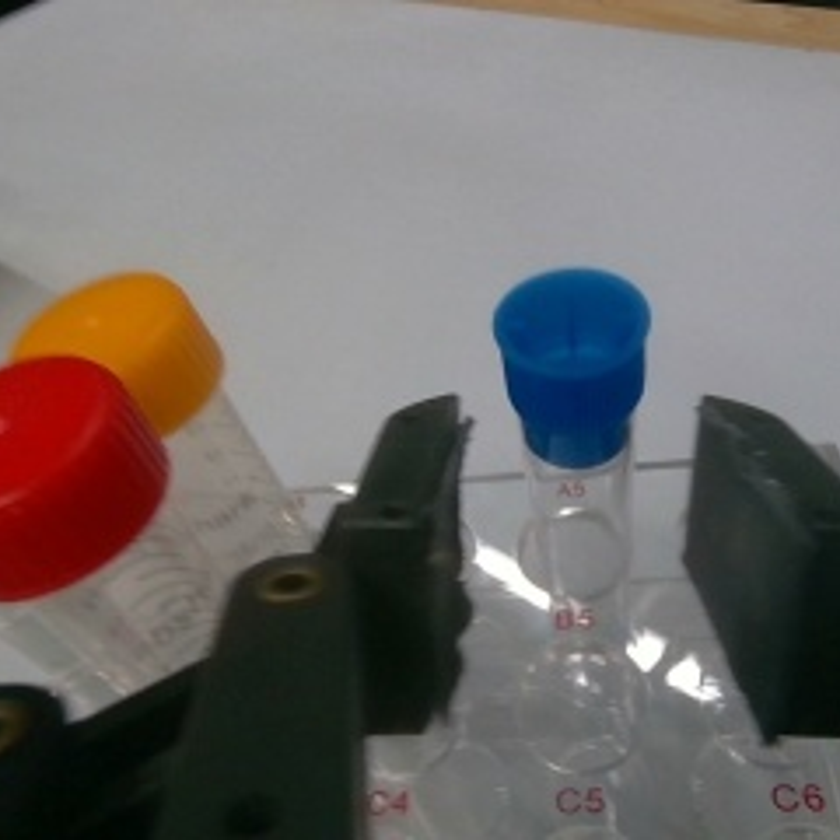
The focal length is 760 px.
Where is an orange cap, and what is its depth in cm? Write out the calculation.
Position in the image: (124, 323)
Edge pixels: (58, 302), (217, 383)
Span in pixels = √((217 − 58)² + (383 − 302)²) = 178 px
Real span ≈ 2.0 cm
Distance = focal length × real span ÷ span in pixels = 760 × 2.0 ÷ 178 = 8.5 cm
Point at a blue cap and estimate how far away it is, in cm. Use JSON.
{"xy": [572, 313], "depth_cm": 6.7}
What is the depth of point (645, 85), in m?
0.365
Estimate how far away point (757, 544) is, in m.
0.080
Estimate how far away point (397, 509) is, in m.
0.076
